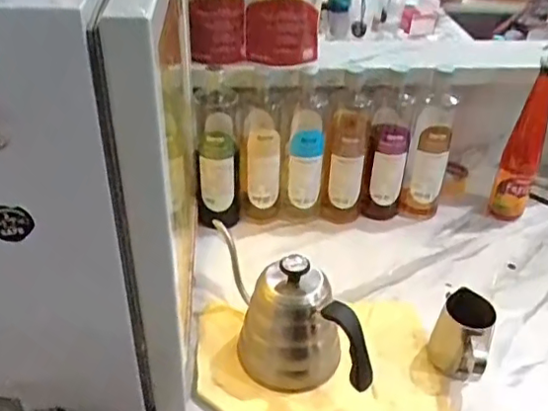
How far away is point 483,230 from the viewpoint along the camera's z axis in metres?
0.98

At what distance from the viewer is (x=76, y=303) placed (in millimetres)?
571

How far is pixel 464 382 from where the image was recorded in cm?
71.6

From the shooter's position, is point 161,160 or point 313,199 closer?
point 161,160

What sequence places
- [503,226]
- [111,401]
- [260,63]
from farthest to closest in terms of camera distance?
[503,226], [260,63], [111,401]

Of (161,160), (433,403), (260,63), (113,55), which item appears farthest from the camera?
(260,63)

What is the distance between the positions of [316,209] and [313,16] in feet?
1.00

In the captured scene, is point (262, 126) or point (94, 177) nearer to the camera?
point (94, 177)

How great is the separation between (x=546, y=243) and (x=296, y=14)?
1.805ft

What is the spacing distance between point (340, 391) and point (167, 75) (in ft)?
1.58

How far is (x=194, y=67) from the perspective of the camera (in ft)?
2.82

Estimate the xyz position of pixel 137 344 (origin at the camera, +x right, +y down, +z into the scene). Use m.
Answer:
(-0.138, 0.141, 0.594)

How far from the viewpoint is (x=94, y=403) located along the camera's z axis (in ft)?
2.08

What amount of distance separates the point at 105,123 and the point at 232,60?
49.3 centimetres

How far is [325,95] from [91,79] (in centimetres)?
48.8

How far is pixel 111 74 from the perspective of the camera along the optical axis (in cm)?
43.0

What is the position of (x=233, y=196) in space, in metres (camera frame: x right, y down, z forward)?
(-0.064, -0.015, 0.927)

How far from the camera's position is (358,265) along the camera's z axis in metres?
0.95

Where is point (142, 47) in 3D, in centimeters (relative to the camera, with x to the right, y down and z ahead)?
(-9.4, -11.2, 41.7)

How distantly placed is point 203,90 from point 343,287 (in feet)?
1.23

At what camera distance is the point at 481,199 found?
42.14 inches

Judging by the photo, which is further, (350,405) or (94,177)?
(350,405)

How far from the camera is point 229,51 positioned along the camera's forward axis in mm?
886
